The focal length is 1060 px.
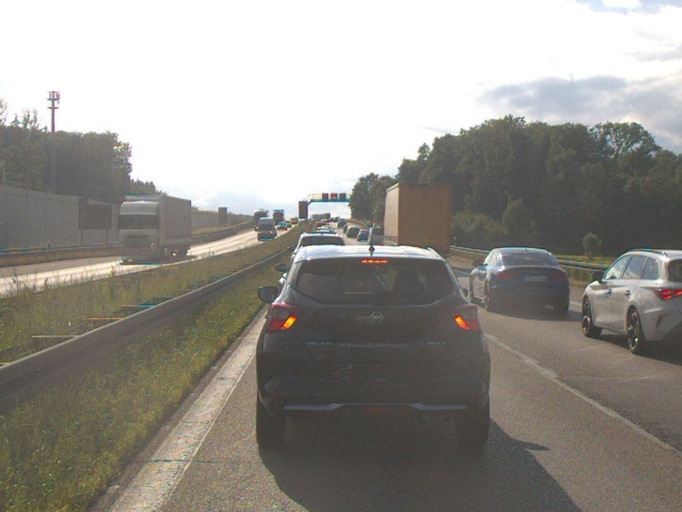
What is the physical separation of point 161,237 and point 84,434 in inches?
2388

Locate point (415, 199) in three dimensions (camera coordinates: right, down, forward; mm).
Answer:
(3615, -2601, 50840)

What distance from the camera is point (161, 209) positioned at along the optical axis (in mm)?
67493

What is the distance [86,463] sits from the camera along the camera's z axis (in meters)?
6.70

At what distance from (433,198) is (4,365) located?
4445 cm

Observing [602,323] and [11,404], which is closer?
[11,404]

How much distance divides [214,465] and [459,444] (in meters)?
1.88

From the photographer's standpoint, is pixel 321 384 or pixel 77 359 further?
pixel 77 359

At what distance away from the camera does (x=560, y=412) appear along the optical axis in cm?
954

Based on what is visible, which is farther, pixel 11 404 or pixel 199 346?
pixel 199 346

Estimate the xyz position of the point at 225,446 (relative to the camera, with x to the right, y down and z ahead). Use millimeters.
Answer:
(-857, 1342, 7898)

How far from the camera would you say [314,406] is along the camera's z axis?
24.3ft

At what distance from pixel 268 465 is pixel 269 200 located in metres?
1.78

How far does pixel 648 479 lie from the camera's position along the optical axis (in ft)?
22.4

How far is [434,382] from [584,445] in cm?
143

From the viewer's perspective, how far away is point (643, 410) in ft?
31.9

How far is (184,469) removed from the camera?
7.10 metres

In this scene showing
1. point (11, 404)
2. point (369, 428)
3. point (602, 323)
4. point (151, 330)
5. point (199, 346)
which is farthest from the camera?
point (602, 323)

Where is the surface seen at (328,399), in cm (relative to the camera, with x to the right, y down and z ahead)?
(-9, 95, 738)

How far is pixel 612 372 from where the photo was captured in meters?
12.4

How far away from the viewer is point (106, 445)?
7.69 metres

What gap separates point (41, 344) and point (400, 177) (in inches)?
1672

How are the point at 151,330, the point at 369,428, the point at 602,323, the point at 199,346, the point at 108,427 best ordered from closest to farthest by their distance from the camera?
the point at 108,427, the point at 369,428, the point at 151,330, the point at 199,346, the point at 602,323
